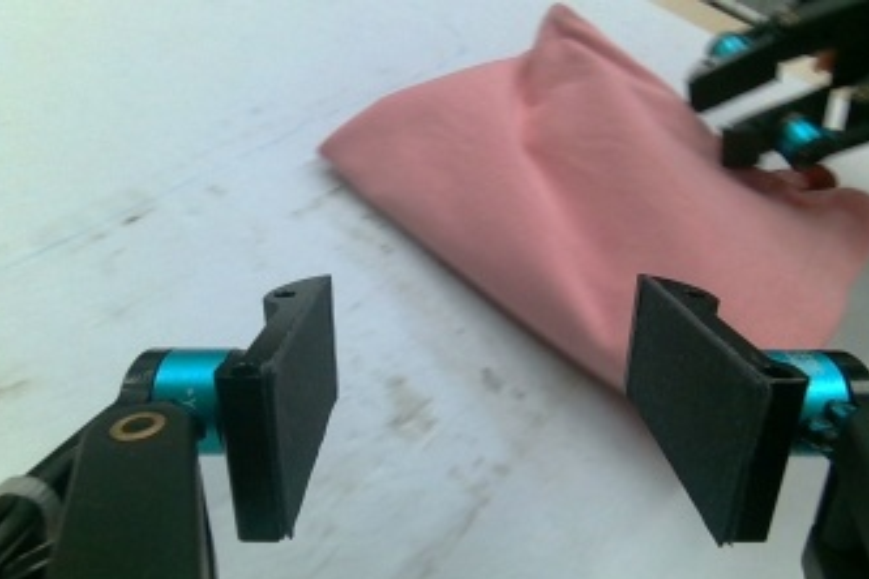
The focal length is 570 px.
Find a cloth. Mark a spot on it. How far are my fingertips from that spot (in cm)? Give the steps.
Where the fingertips would meet: pixel (481, 350), depth ≈ 11.4 cm
Cloth: pixel (609, 196), depth ≈ 22.0 cm
Forward = object depth − fingertip depth = 22.0 − 11.4 = 10.6 cm
Right of the fingertips ≈ 5.9 cm
Down from the fingertips ≈ -5.3 cm
Total distance = √(forward² + right² + down²) = √(10.6² + 5.9² + (-5.3)²) = 13.2 cm
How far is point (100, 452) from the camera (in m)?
0.064
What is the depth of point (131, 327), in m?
0.174
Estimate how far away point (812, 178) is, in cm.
23.2
